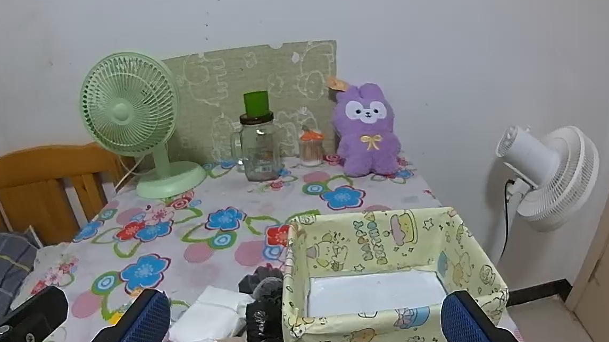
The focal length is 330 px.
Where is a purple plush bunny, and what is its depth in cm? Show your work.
Location: (361, 117)
Edges: (340, 135), (393, 126)
Size in the image = sqrt((393 - 340)^2 + (135 - 126)^2) = 54 px
True size: about 11.9 cm
Distance from the camera = focal length * true size / size in the image = 330 * 11.9 / 54 = 72.7 cm
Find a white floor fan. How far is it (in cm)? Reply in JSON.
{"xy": [557, 167], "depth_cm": 62.1}
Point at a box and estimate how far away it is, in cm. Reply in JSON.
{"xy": [380, 275], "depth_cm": 39.7}
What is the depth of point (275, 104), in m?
0.769
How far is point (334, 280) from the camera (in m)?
0.395
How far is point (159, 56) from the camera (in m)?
0.699
